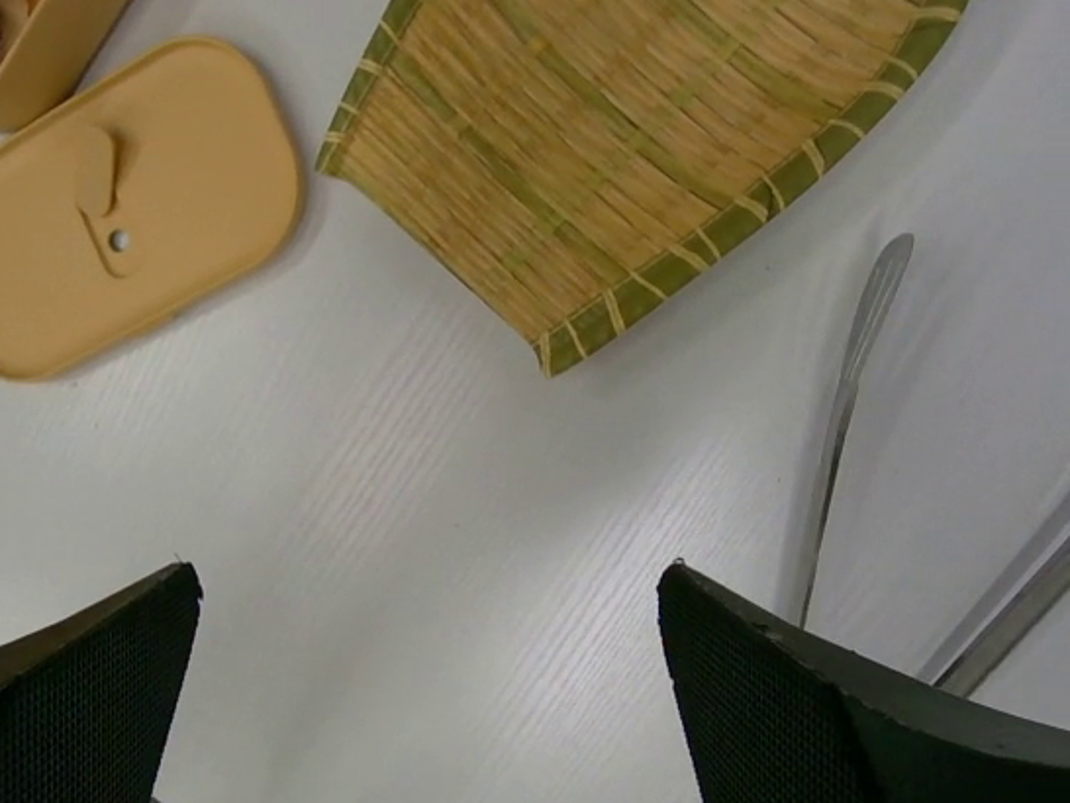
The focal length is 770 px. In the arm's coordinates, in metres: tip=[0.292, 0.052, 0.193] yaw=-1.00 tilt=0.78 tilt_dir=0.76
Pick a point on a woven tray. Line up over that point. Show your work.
Woven tray: pixel (581, 153)
Going straight down, the gripper lands at: (507, 478)
Offset right in the picture ≈ 0.027 m
Offset up in the picture ≈ 0.128 m
Picture right, in the arm's axes = (cos(yaw), sin(yaw)) = (cos(-1.00), sin(-1.00)) = (0.540, -0.841)
Picture up, in the arm's axes = (-sin(yaw), cos(yaw)) = (0.841, 0.540)
Move = offset right × picture right + offset up × picture up = 0.027 × (0.540, -0.841) + 0.128 × (0.841, 0.540) = (0.122, 0.046) m
Target = tip + move = (0.292, 0.052) + (0.122, 0.046) = (0.414, 0.098) m
Length of the move = √(0.122² + 0.046²) = 0.130 m
Lined up to begin with (within 0.02 m)? 0.130 ≥ 0.02, so no
